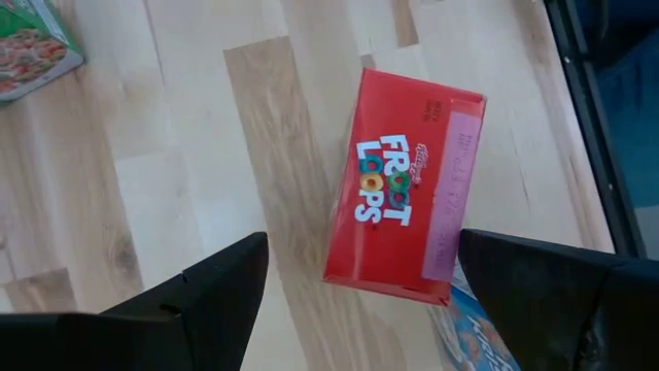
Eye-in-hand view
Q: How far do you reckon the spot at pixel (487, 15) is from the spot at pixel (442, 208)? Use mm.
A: 207 mm.
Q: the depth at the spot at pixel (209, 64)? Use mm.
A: 228 mm.
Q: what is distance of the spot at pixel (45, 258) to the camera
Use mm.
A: 214 mm.
